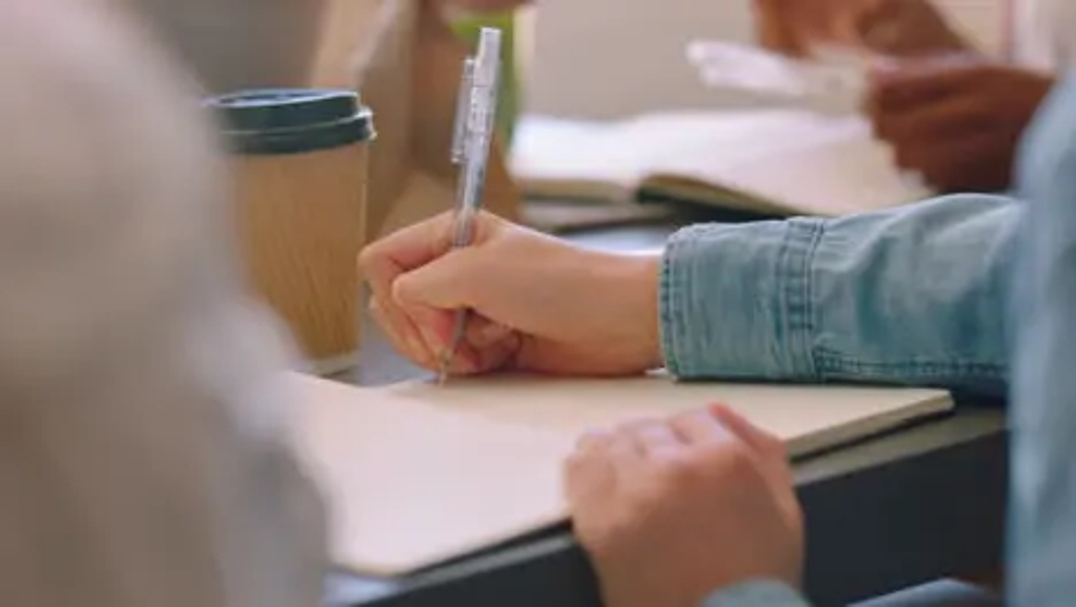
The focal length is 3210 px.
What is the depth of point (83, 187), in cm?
80.9
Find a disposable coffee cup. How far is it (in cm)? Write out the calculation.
Location: (304, 210)
Edge pixels: (286, 90), (327, 373)
Size in the image = sqrt((327 - 286)**2 + (373 - 90)**2) = 286 px
Physical size ~ 11.9 cm
Depth = focal length * physical size / size in the image = 3210 * 11.9 / 286 = 133.6 cm
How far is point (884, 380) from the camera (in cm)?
124.0
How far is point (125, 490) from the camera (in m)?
0.828
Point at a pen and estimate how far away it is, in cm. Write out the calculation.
Location: (470, 157)
Edge pixels: (442, 382), (488, 28)
Size in the image = sqrt((488 - 442)**2 + (382 - 28)**2) = 357 px
Physical size ~ 14.8 cm
Depth = focal length * physical size / size in the image = 3210 * 14.8 / 357 = 133.1 cm
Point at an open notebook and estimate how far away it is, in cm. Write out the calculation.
Location: (518, 449)
Edge pixels: (316, 477), (946, 394)
Size in the image = sqrt((946 - 316)**2 + (477 - 394)**2) = 635 px
Physical size ~ 22.8 cm
Depth = focal length * physical size / size in the image = 3210 * 22.8 / 635 = 115.3 cm
